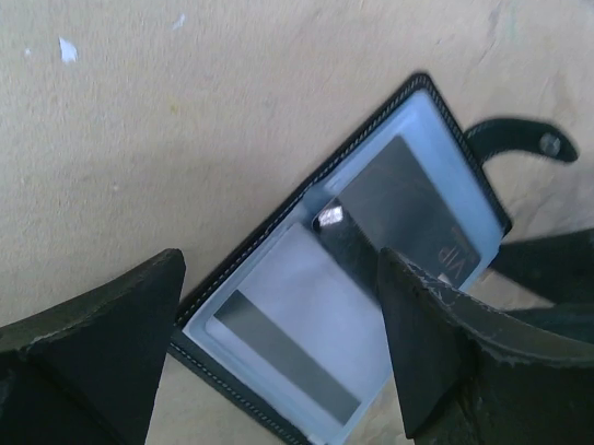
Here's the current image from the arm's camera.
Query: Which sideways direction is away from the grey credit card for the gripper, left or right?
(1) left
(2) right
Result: (1)
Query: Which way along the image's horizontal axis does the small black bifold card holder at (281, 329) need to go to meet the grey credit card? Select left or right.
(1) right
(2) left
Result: (1)
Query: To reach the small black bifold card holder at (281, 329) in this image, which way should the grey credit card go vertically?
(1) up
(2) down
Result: (2)
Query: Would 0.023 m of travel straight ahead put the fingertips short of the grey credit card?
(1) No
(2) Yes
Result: (2)
